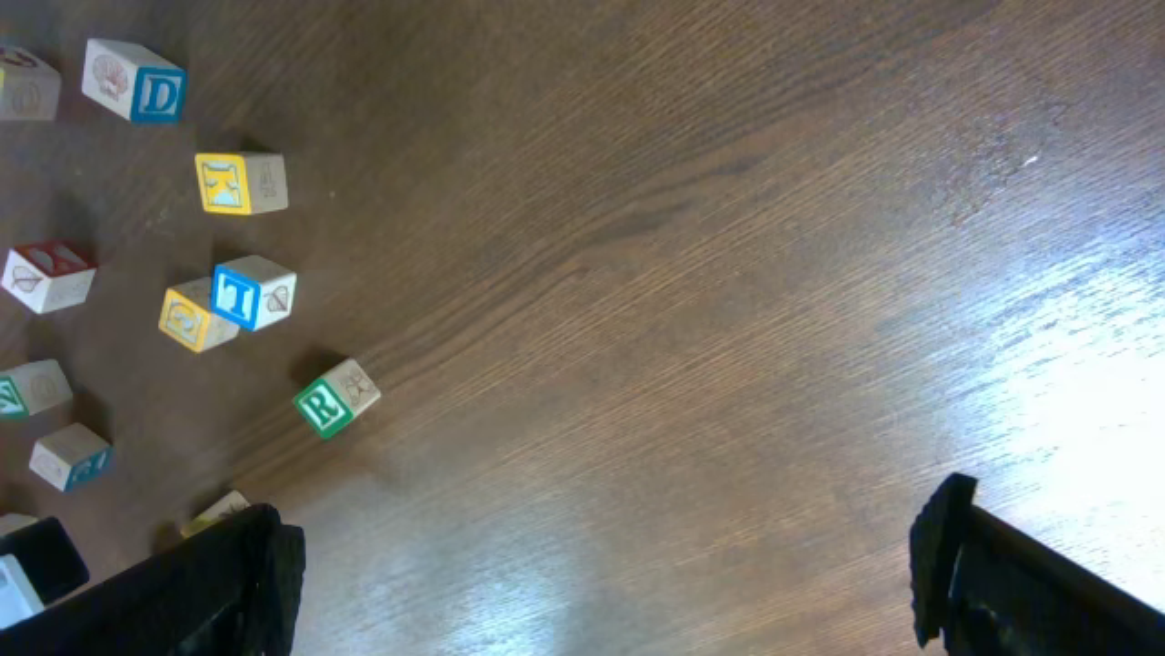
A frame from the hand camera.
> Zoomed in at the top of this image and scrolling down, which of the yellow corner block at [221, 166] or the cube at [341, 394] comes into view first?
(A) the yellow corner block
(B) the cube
(A) the yellow corner block
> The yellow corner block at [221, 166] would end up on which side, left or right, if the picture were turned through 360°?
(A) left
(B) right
(A) left
